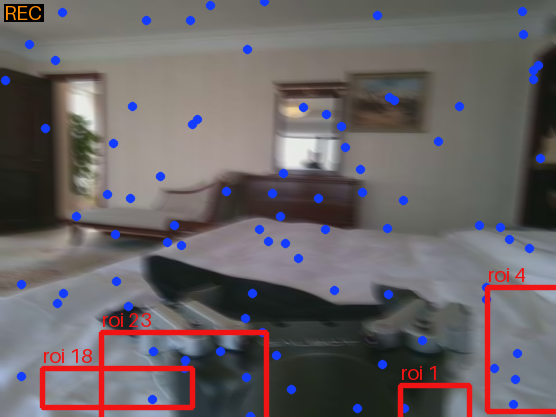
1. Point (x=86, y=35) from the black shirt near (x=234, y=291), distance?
4.80 m
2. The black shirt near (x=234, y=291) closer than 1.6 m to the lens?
yes
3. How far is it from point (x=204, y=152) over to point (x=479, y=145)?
2.97 m
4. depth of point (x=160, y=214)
3.92 m
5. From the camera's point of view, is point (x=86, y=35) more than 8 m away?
no
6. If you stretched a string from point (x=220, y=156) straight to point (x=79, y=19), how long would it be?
2.11 m
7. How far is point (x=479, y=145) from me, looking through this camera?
3.39 m
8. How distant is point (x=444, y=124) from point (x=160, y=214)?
3.20 m
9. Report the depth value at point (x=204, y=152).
4.11 m
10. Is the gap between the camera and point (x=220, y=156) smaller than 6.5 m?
yes
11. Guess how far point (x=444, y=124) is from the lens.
3.45 m
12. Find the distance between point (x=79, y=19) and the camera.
3.72 m
